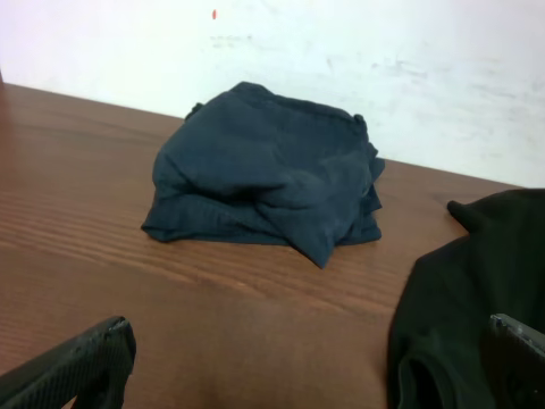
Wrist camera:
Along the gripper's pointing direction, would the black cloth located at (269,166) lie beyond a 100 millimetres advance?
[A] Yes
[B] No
[A] Yes
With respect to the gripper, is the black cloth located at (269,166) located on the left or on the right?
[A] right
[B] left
[B] left
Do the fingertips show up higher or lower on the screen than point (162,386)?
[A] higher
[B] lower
[A] higher
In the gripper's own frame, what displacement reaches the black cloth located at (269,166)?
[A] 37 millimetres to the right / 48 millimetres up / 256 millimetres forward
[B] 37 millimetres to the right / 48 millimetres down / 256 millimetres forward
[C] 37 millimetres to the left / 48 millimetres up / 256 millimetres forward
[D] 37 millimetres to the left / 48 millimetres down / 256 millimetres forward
[D] 37 millimetres to the left / 48 millimetres down / 256 millimetres forward
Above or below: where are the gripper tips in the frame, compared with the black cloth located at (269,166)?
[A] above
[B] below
[B] below
